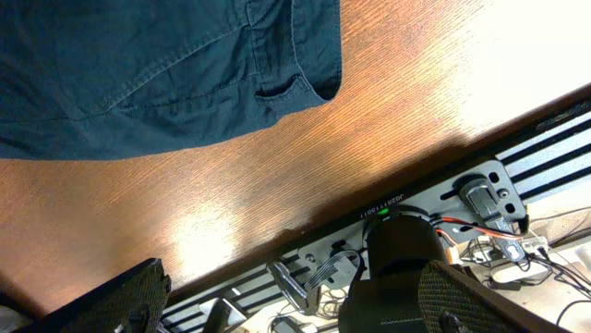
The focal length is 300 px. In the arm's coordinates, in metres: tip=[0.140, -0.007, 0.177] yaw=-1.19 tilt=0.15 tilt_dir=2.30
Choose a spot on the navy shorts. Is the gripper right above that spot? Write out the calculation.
Navy shorts: pixel (138, 78)
Spot straight below the gripper: (325, 106)
Offset right in the picture ≈ -0.167 m
Offset up in the picture ≈ 0.019 m
Picture right, in the arm's axes = (cos(yaw), sin(yaw)) = (cos(-1.19), sin(-1.19)) = (0.372, -0.928)
Picture up, in the arm's axes = (-sin(yaw), cos(yaw)) = (0.928, 0.372)
Move = offset right · picture right + offset up · picture up = -0.167 · (0.372, -0.928) + 0.019 · (0.928, 0.372) = (-0.044, 0.162) m
New position = tip + move = (0.140, -0.007) + (-0.044, 0.162) = (0.096, 0.155) m
Distance to move = √((-0.044)² + 0.162²) = 0.168 m
Lined up (within 0.02 m)? 0.168 ≥ 0.02, so no
